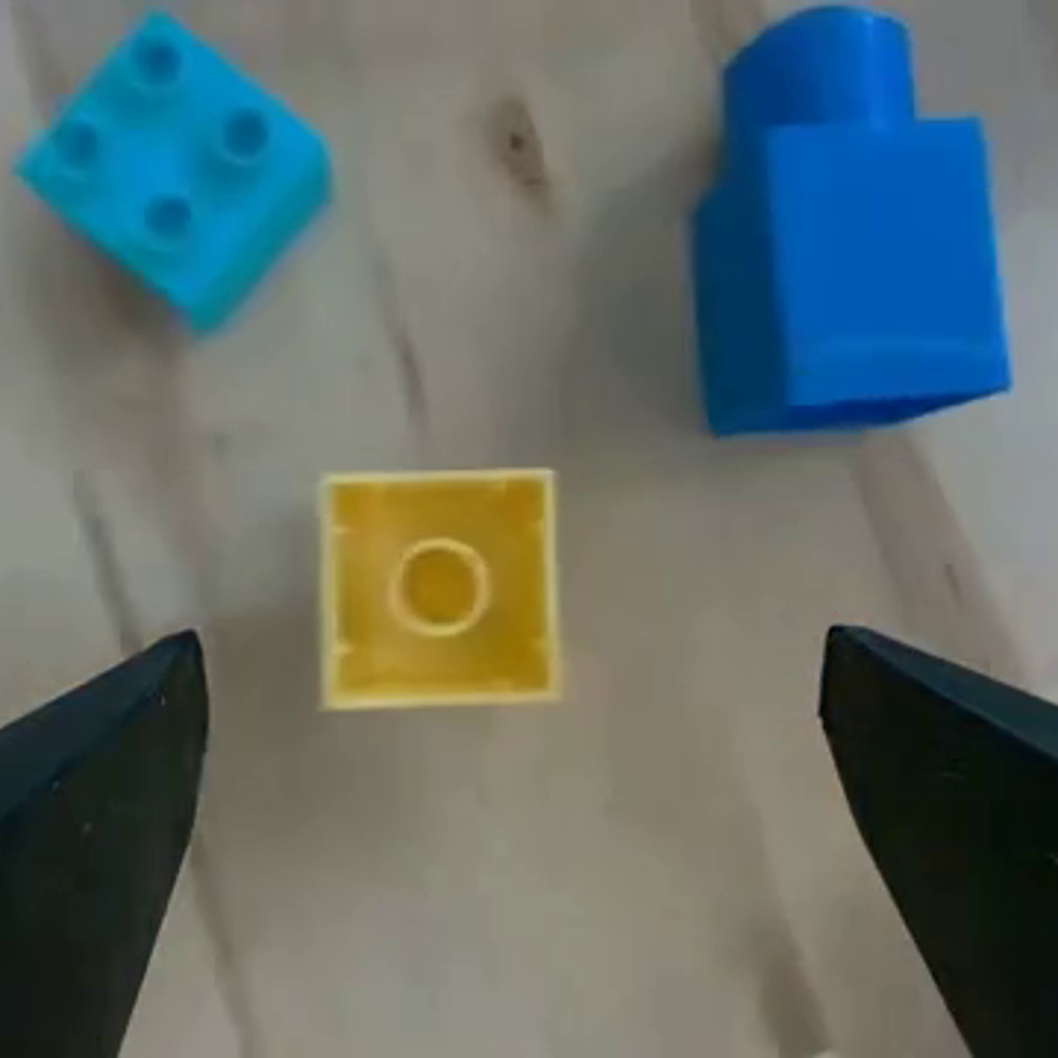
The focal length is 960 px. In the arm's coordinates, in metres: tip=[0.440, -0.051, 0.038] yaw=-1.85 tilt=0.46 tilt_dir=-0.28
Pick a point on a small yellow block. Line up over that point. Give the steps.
Small yellow block: pixel (442, 592)
Going straight down, the gripper lands at: (523, 672)
Error right in the image ≈ -0.011 m
Error up in the image ≈ 0.012 m
Image right, in the arm's axes = (cos(yaw), sin(yaw)) = (cos(-1.85), sin(-1.85)) = (-0.276, -0.961)
Image up, in the arm's axes = (-sin(yaw), cos(yaw)) = (0.961, -0.276)
Move = error right × image right + error up × image up = -0.011 × (-0.276, -0.961) + 0.012 × (0.961, -0.276) = (0.015, 0.007) m
Goal = tip + move = (0.440, -0.051) + (0.015, 0.007) = (0.455, -0.044) m
Length of the move = √(0.015² + 0.007²) = 0.017 m
Lined up already (within 0.02 m)? 0.017 < 0.02, so yes
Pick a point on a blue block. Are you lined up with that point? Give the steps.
Blue block: pixel (853, 248)
Going straight down, the gripper lands at: (523, 672)
Error right in the image ≈ 0.044 m
Error up in the image ≈ 0.057 m
Image right, in the arm's axes = (cos(yaw), sin(yaw)) = (cos(-1.85), sin(-1.85)) = (-0.276, -0.961)
Image up, in the arm's axes = (-sin(yaw), cos(yaw)) = (0.961, -0.276)
Move = error right × image right + error up × image up = 0.044 × (-0.276, -0.961) + 0.057 × (0.961, -0.276) = (0.043, -0.058) m
Goal = tip + move = (0.440, -0.051) + (0.043, -0.058) = (0.483, -0.109) m
Length of the move = √(0.043² + (-0.058)²) = 0.072 m
Lined up (within 0.02 m)? 0.072 ≥ 0.02, so no
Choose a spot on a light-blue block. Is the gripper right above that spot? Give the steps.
Light-blue block: pixel (177, 160)
Going straight down, the gripper lands at: (523, 672)
Error right in the image ≈ -0.049 m
Error up in the image ≈ 0.073 m
Image right, in the arm's axes = (cos(yaw), sin(yaw)) = (cos(-1.85), sin(-1.85)) = (-0.276, -0.961)
Image up, in the arm's axes = (-sin(yaw), cos(yaw)) = (0.961, -0.276)
Move = error right × image right + error up × image up = -0.049 × (-0.276, -0.961) + 0.073 × (0.961, -0.276) = (0.084, 0.027) m
Goal = tip + move = (0.440, -0.051) + (0.084, 0.027) = (0.524, -0.024) m
Length of the move = √(0.084² + 0.027²) = 0.088 m
Lined up (within 0.02 m)? 0.088 ≥ 0.02, so no
